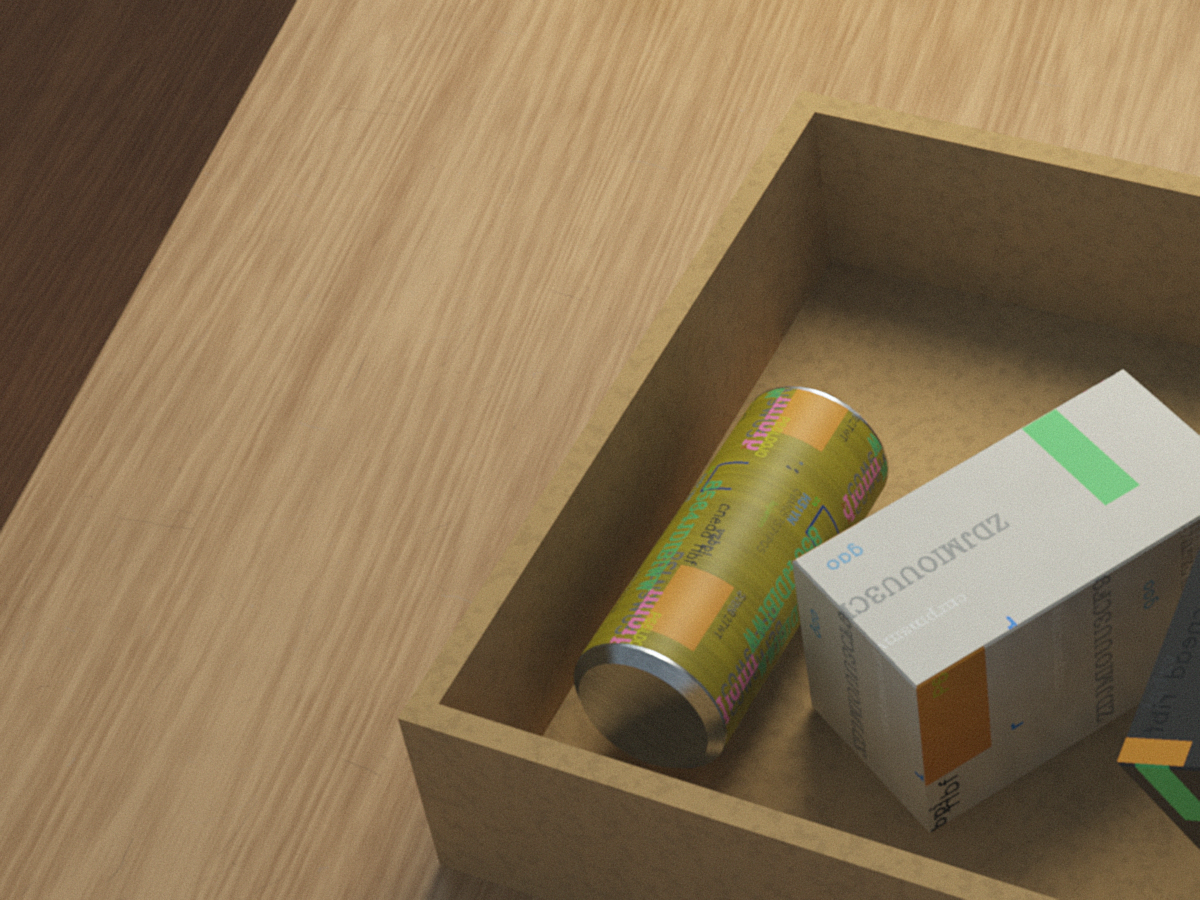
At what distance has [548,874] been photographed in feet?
3.193

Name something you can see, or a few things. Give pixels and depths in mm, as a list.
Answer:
- box (1005, 599): 946 mm

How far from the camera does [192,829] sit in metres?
1.023

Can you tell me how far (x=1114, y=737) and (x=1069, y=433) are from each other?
97 millimetres

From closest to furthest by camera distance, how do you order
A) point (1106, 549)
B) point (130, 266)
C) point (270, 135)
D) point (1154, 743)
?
point (1154, 743) → point (1106, 549) → point (270, 135) → point (130, 266)

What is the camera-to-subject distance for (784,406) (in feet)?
3.411

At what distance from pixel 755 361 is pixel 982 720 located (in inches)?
8.07

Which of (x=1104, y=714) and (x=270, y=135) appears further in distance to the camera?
(x=270, y=135)

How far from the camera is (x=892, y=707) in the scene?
3.127 feet

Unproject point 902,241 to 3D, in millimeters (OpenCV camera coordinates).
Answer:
(109, -75, 1136)

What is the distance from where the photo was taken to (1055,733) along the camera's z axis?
985 millimetres

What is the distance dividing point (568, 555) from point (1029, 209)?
216 millimetres

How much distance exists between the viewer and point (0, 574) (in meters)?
1.112

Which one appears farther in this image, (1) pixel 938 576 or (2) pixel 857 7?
(2) pixel 857 7

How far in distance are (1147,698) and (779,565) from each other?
0.159 meters

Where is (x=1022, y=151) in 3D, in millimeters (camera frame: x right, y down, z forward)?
(145, -102, 1081)

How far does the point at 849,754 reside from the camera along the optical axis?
3.297ft

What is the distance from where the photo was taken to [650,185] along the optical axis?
1.207 meters
